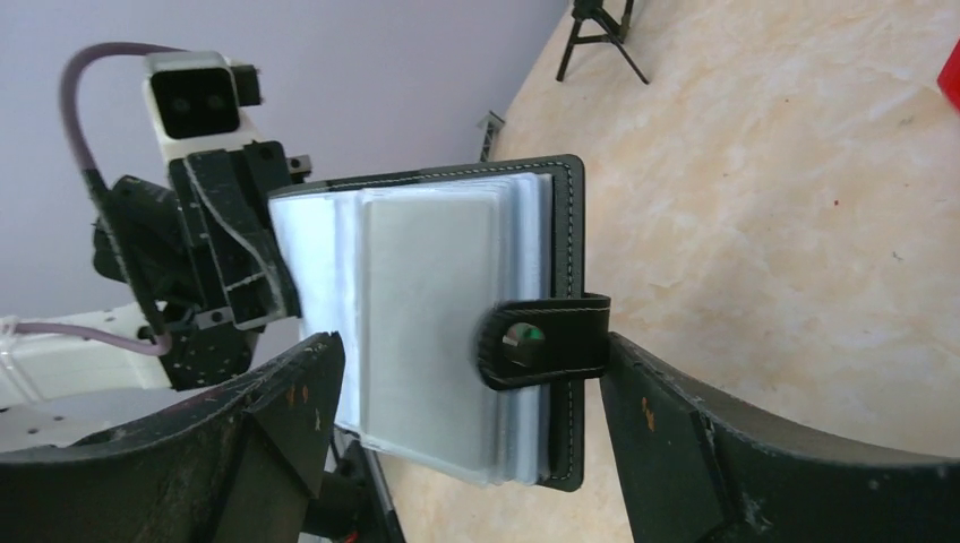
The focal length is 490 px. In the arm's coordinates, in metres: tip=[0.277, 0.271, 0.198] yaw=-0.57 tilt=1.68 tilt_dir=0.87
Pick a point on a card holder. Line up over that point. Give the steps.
Card holder: at (562, 166)
Where the gripper would land: (467, 342)
Gap right in the image ≈ 0.053 m
Gap up in the image ≈ 0.025 m
Image right, in the arm's axes = (cos(yaw), sin(yaw)) = (cos(-0.57), sin(-0.57)) = (0.842, -0.540)
Image up, in the arm's axes = (-sin(yaw), cos(yaw)) = (0.540, 0.842)
Move = gap right * image right + gap up * image up = 0.053 * (0.842, -0.540) + 0.025 * (0.540, 0.842) = (0.058, -0.008) m
Goal = tip + move = (0.277, 0.271) + (0.058, -0.008) = (0.335, 0.263) m
Length of the move = sqrt(0.058^2 + (-0.008)^2) = 0.059 m
Lined up before moving (within 0.02 m)? 0.059 >= 0.02, so no
